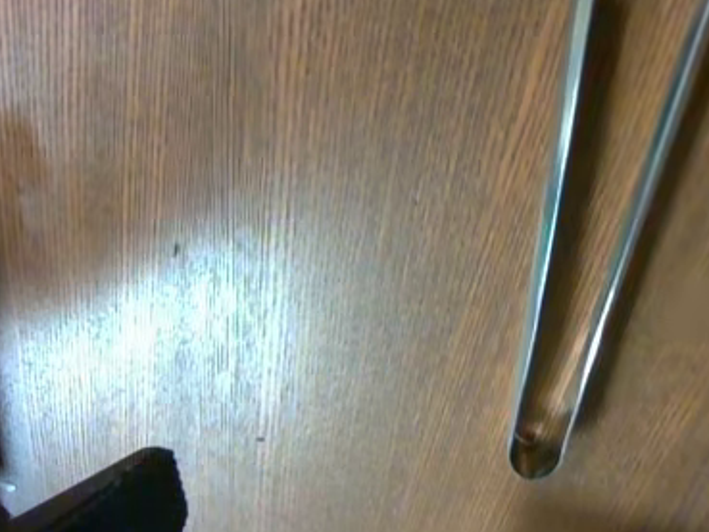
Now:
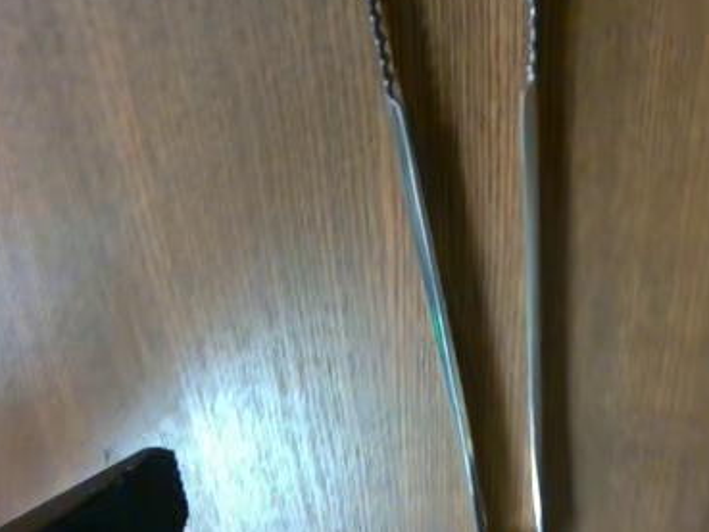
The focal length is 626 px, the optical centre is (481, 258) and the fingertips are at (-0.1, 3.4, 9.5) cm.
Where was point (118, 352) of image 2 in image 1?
[221, 148]
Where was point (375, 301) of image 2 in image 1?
[491, 158]
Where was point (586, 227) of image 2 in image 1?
out of view
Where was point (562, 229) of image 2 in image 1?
[691, 133]
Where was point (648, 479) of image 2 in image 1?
[679, 390]
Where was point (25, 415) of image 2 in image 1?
[108, 188]
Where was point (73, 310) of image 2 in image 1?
[191, 92]
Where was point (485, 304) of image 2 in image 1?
[595, 185]
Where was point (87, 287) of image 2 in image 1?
[212, 73]
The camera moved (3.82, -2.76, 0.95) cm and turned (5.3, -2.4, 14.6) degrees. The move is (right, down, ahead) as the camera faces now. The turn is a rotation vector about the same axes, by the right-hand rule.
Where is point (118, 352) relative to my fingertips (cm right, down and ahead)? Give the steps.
Same point in image 1: (221, 148)
Lens distortion: small
Corrected for the turn = (221, 148) rotated by (-5.3, 2.4, -14.6) degrees = (241, 271)
Shift in x = 241 - 118 = 123 px
Pixels from centre = 241 - 481 = -240 px
Depth = (focal length × move right - pixels from centre × move ahead) / shift = (626 × 3.82 - (-240) × 0.95) / 123 = (2391.32 - (-228)) / 123 = 2619.32 / 123 = 21.3 cm
Right of the camera = (x - centre x) × depth / focal length = (118 - 481) × 21.3 / 626 = -12.4 cm
Down from the camera = (y - centre y) × depth / focal length = (352 - 258) × 21.3 / 626 = 3.2 cm
Offset = (right, down, depth) - fingertips = (-12.4, 3.2, 21.3) - (-0.1, 3.4, 9.5) = (-12.3, -0.2, 11.8) cm
Between the fingers? no
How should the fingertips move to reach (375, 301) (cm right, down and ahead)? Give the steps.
Same point in image 1: (491, 158)
Lens distortion: small
Corrected for the turn = (491, 158) rotated by (-5.3, 2.4, -14.6) degrees = (499, 213)
Shift in x = 499 - 375 = 124 px
Pixels from centre = 499 - 481 = 18 px
Depth = (focal length × move right - pixels from centre × move ahead) / shift = (626 × 3.82 - 18 × 0.95) / 124 = (2391.32 - 17.1) / 124 = 2374.22 / 124 = 19.1 cm
Right of the camera = (x - centre x) × depth / focal length = (375 - 481) × 19.1 / 626 = -3.2 cm
Down from the camera = (y - centre y) × depth / focal length = (301 - 258) × 19.1 / 626 = 1.3 cm
Offset = (right, down, depth) - fingertips = (-3.2, 1.3, 19.1) - (-0.1, 3.4, 9.5) = (-3.1, -2.1, 9.6) cm
Between the fingers? no
